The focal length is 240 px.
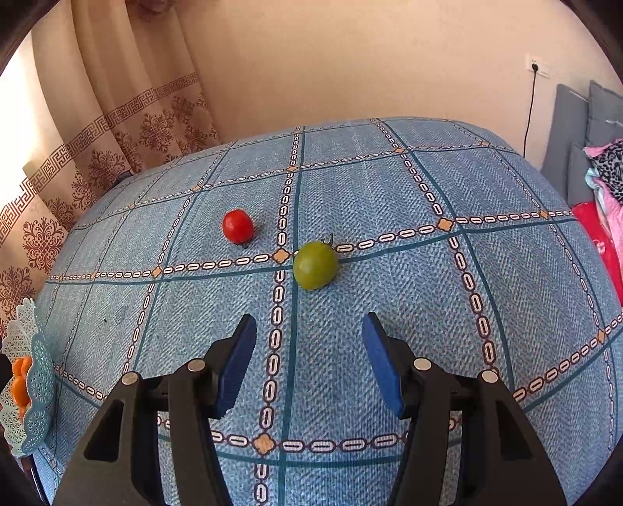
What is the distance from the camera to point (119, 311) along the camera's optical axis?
17.2 centimetres

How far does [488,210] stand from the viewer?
0.158 metres

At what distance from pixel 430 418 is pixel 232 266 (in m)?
0.165

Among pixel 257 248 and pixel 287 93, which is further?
pixel 287 93

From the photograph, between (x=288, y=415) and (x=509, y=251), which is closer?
(x=288, y=415)

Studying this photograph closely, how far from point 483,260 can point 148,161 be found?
81.3 cm

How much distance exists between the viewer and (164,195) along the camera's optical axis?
0.285 m

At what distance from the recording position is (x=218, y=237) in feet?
0.668

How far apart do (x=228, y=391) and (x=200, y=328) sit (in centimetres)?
9.1

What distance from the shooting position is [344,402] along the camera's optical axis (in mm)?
107

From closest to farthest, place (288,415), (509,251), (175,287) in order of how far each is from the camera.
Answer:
1. (288,415)
2. (509,251)
3. (175,287)

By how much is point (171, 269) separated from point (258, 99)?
88.8cm

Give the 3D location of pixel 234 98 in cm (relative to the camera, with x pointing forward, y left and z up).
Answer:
(79.5, 30.5, 64.8)

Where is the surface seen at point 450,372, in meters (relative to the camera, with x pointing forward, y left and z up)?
(0.101, -0.075, -0.061)

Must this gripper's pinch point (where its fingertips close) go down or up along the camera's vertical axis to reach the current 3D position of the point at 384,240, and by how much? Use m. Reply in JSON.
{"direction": "up", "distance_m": 0.048}

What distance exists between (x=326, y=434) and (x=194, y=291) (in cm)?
14.0

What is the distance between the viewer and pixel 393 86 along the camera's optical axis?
2.334 ft

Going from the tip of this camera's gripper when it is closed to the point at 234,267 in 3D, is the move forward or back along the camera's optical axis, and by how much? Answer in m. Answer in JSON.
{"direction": "forward", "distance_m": 0.051}

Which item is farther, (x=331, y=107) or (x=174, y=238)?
(x=331, y=107)

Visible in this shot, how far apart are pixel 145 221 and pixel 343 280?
0.254 m

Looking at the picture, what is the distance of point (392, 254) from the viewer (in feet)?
0.513

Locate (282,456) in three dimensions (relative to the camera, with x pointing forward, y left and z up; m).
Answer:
(0.092, 0.014, -0.103)

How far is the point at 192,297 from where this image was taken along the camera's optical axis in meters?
0.170

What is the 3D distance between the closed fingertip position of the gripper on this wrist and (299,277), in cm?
3.1

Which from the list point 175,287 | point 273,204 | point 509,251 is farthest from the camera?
point 273,204

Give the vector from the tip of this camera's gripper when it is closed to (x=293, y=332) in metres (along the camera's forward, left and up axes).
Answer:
(0.009, 0.011, -0.008)

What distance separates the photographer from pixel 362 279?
0.153 m
